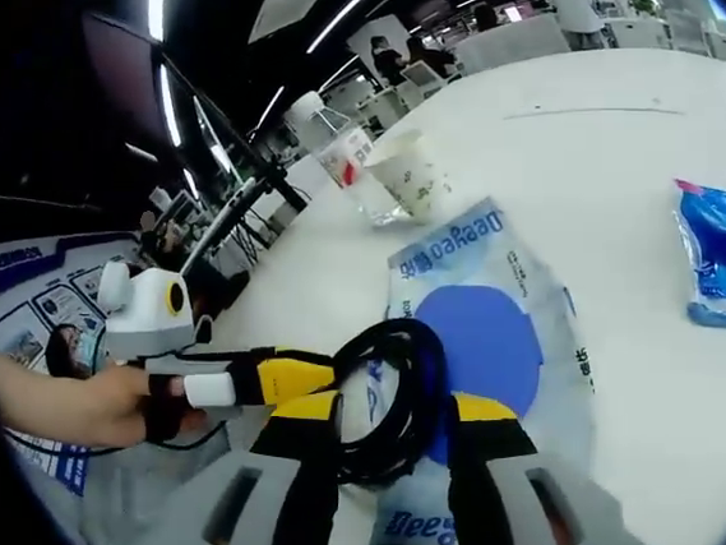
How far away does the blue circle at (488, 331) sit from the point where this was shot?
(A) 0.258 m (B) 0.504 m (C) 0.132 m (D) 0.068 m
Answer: C
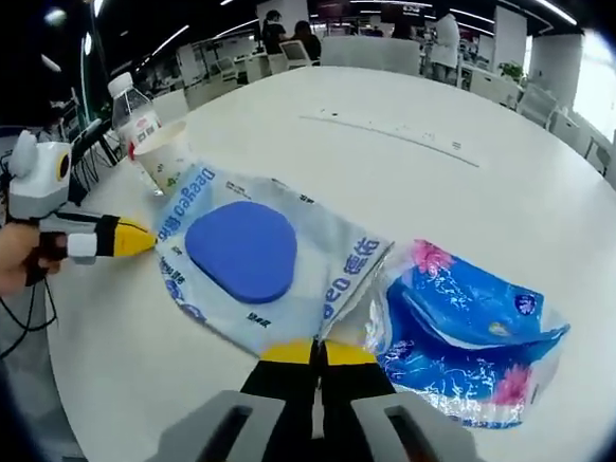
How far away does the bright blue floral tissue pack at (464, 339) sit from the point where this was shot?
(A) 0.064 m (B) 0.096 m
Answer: B
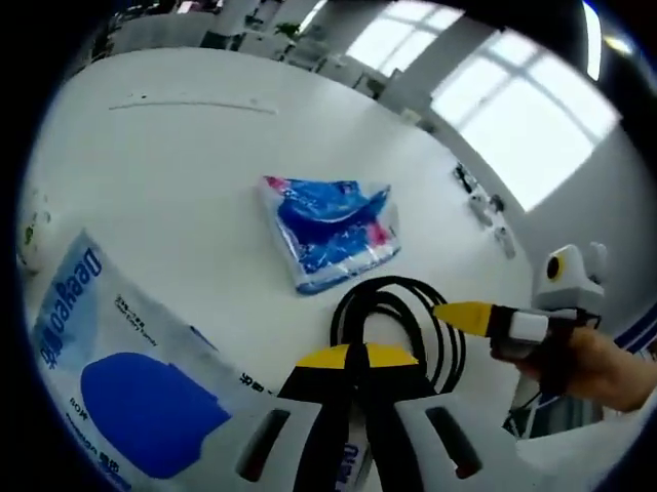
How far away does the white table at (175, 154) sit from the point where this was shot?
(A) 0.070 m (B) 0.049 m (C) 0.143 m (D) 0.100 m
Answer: C
